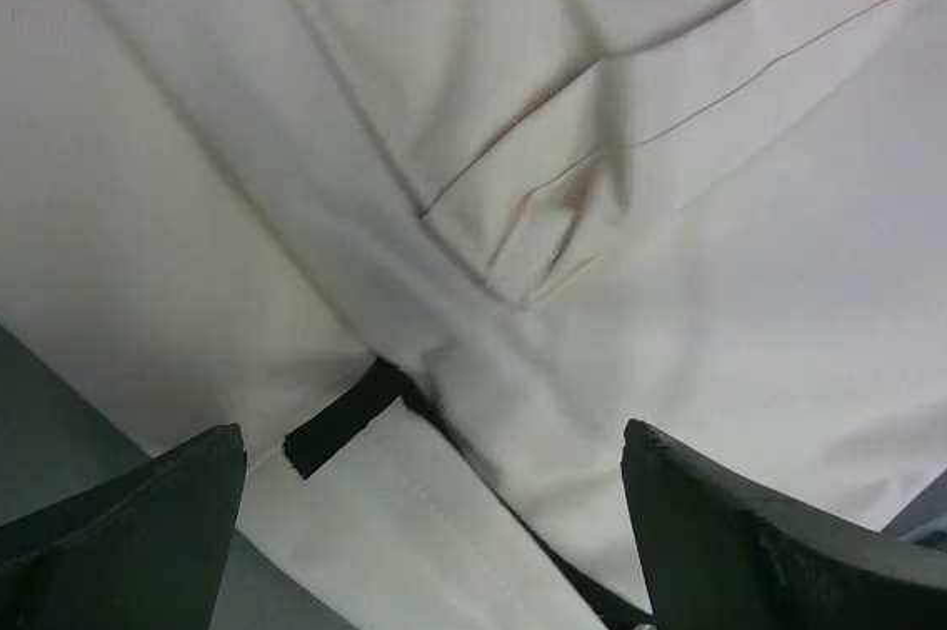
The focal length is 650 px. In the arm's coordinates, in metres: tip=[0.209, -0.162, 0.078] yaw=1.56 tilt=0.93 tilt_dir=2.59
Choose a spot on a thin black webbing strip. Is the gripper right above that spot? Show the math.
Thin black webbing strip: at (329, 430)
Where the gripper would land: (376, 421)
Error right in the picture: about -0.011 m
Error up in the picture: about -0.001 m
Picture right, in the arm's axes = (cos(yaw), sin(yaw)) = (cos(1.56), sin(1.56)) = (0.011, 1.000)
Picture up, in the arm's axes = (-sin(yaw), cos(yaw)) = (-1.000, 0.011)
Move = error right * picture right + error up * picture up = -0.011 * (0.011, 1.000) + (-0.001) * (-1.000, 0.011) = (0.001, -0.011) m
Target = tip + move = (0.209, -0.162) + (0.001, -0.011) = (0.210, -0.173) m
Distance to move = sqrt(0.001^2 + (-0.011)^2) = 0.011 m
Lined up (within 0.02 m)? 0.011 < 0.02, so yes
